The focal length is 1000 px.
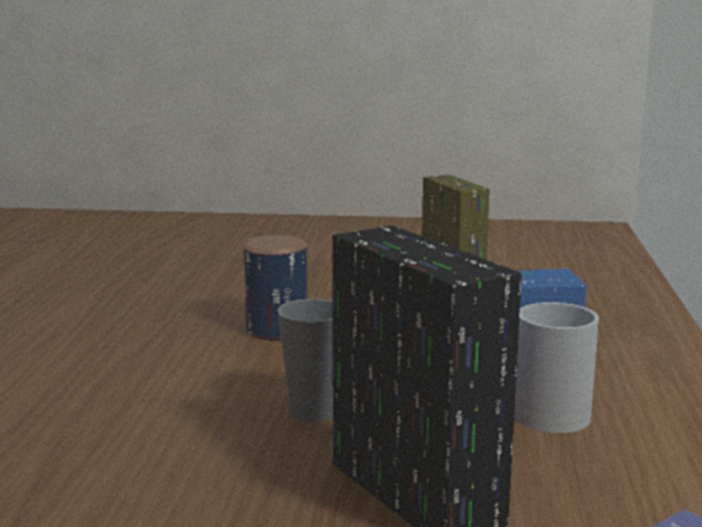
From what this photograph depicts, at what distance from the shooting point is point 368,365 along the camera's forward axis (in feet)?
2.602

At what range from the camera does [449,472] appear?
28.35 inches

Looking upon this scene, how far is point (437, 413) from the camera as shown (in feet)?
2.363

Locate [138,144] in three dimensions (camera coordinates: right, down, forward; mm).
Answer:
(-375, -210, 1756)

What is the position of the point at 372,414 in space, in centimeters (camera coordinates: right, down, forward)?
(1.7, 12.1, 79.9)

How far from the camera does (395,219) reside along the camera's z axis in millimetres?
1730

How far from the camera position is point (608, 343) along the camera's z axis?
1.156m

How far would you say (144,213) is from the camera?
176.9 centimetres

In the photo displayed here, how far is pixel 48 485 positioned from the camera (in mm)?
832

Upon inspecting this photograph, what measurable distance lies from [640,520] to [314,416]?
0.314 meters

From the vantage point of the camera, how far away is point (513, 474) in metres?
0.856

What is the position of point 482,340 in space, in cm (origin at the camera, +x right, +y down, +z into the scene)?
(9.3, 5.5, 70.6)

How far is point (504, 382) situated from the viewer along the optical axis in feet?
2.388
